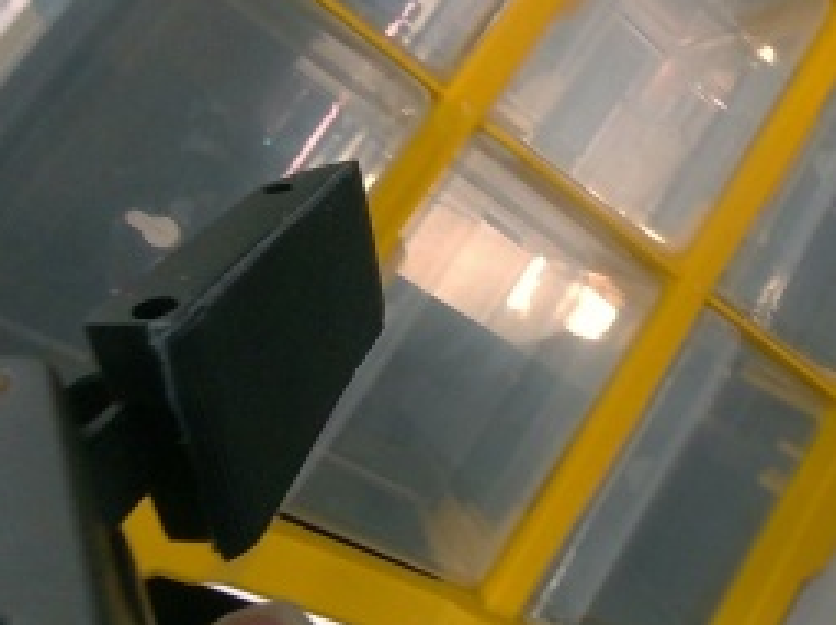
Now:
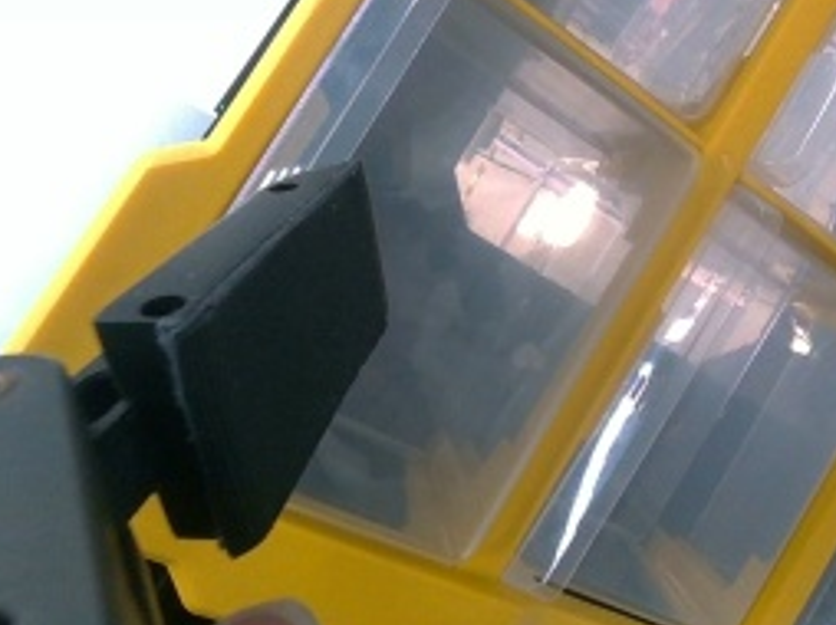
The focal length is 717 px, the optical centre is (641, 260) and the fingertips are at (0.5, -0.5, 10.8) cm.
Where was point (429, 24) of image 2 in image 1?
out of view
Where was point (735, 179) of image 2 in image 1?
[476, 125]
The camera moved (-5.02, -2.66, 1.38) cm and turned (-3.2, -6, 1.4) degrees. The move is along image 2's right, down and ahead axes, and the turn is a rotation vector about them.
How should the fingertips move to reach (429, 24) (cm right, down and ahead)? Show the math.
In image 1: out of view, so can't triangulate
Estimated depth ≈ 13.9 cm
Right of the camera = (x - centre x) · depth / focal length = (429 - 641) · 13.9 / 717 = -4.1 cm
Down from the camera = (y - centre y) · depth / focal length = (24 - 260) · 13.9 / 717 = -4.6 cm
Offset = (right, down, depth) - fingertips = (-4.1, -4.6, 13.9) - (0.5, -0.5, 10.8) = (-4.6, -4.1, 3.1) cm
Would closing now pinch that exact spot? no
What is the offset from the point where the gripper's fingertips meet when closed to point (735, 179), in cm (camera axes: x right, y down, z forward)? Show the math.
In image 1: (476, 125)
Lens distortion: small
With the camera's turn undone = (476, 125) rotated by (3.2, 6, -1.4) degrees = (548, 89)
Disparity in x = 548 - 735 = -187 px
Pixels from centre = 548 - 641 = -93 px
Depth = (focal length · move right - pixels from centre · move ahead) / disparity = (717 · (-5.02) - (-93) · 1.38) / (-187) = (-3599.34 - (-128.34)) / (-187) = -3471 / (-187) = 18.6 cm
Right of the camera = (x - centre x) · depth / focal length = (735 - 641) · 18.6 / 717 = 2.4 cm
Down from the camera = (y - centre y) · depth / focal length = (179 - 260) · 18.6 / 717 = -2.1 cm
Offset = (right, down, depth) - fingertips = (2.4, -2.1, 18.6) - (0.5, -0.5, 10.8) = (1.9, -1.6, 7.8) cm
Would closing now pinch that exact spot? no
